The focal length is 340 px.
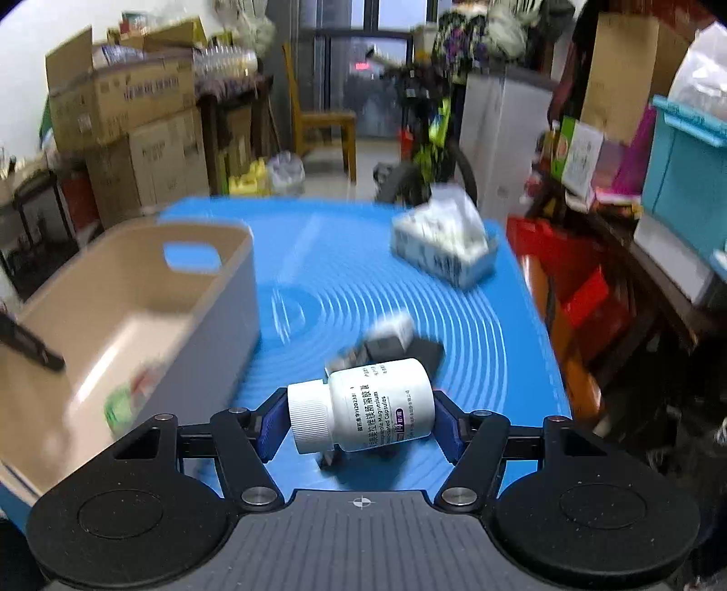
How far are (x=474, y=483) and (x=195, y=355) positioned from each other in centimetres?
20.0

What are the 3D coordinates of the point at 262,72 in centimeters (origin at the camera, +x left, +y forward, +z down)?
(56.4, 148.4, -139.8)

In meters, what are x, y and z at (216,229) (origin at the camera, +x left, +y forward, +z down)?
(0.148, 0.315, -0.092)

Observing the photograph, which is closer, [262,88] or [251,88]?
[251,88]

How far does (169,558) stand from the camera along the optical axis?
0.04 meters

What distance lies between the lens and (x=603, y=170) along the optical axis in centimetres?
70.0

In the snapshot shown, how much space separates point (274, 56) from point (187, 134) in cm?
101.7

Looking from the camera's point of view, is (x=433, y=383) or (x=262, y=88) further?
(x=262, y=88)

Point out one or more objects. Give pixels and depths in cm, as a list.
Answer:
- ribbed white cap (311, 418): 12.3 cm
- oval handle cutout (192, 257): 47.7 cm
- white tissue pack (443, 238): 43.2 cm
- blue silicone baking mat (408, 291): 43.0 cm

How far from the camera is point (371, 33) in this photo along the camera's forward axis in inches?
86.20

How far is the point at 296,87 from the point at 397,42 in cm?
144.5

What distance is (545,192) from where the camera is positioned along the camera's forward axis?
103.7cm

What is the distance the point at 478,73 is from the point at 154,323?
5.695 feet

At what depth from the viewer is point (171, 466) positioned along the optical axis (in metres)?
0.06

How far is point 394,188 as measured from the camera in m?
0.69

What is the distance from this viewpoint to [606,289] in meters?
0.66

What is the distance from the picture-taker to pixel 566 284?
925 mm

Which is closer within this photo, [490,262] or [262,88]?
[490,262]
